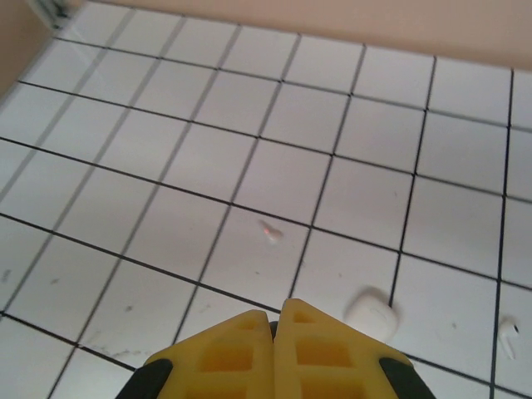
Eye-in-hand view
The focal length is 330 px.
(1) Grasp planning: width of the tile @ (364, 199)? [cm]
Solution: 9.4cm
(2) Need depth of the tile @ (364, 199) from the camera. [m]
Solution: 0.384m
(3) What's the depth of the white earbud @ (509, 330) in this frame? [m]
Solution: 0.313m
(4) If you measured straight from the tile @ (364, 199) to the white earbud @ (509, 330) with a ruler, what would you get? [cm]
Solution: 18.7cm
